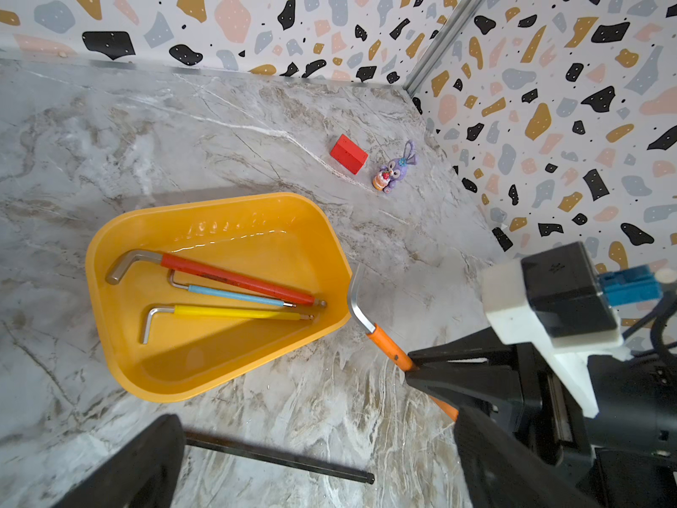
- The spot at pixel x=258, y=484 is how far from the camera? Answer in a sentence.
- From where the picture was taken, the spot at pixel x=258, y=484 is about 261 mm away.
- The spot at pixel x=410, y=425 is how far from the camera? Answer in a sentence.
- From where the picture was taken, the spot at pixel x=410, y=425 is about 366 mm away.
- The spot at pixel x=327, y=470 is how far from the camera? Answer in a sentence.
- From where the picture was taken, the spot at pixel x=327, y=470 is about 291 mm away.
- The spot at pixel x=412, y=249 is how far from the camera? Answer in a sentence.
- From where the picture was taken, the spot at pixel x=412, y=249 is about 506 mm away.
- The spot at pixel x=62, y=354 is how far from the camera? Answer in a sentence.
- From where the picture was taken, the spot at pixel x=62, y=354 is about 229 mm away.
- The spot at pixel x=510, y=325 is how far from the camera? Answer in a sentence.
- From where the picture was taken, the spot at pixel x=510, y=325 is about 148 mm away.
